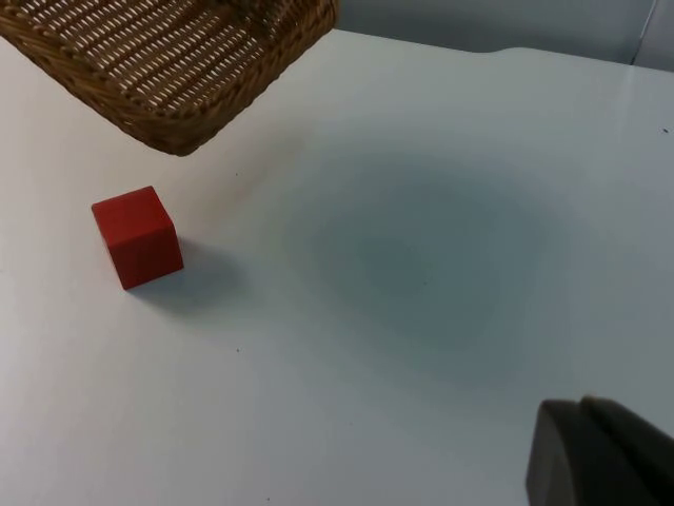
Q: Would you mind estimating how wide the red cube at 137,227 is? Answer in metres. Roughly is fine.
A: ~0.05 metres
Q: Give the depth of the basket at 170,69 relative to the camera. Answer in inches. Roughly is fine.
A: ~19 inches
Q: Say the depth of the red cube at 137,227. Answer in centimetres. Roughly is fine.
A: ~47 centimetres
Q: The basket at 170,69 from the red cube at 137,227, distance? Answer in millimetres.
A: ~118 millimetres
